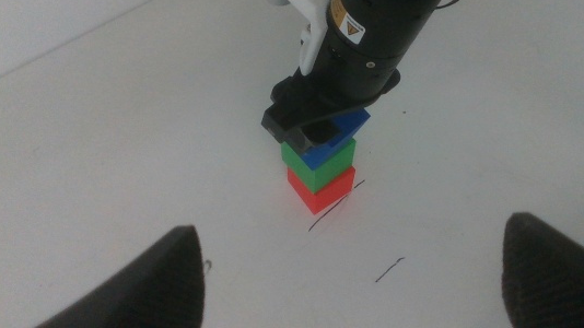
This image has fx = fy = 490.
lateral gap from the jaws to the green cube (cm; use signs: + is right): -2.5
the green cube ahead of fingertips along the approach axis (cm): 29.0
